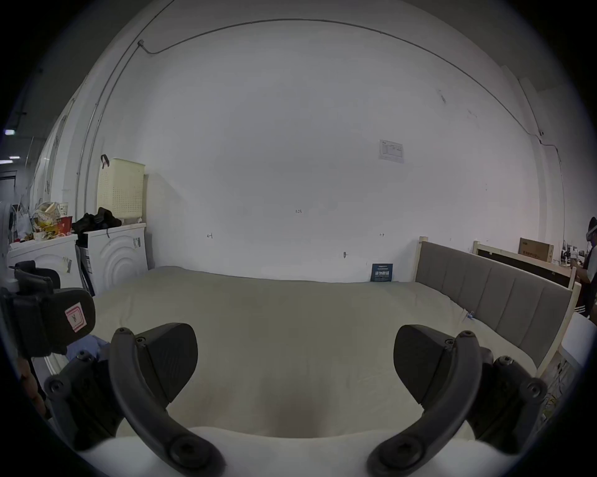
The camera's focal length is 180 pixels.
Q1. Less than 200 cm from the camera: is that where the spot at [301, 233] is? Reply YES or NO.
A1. YES

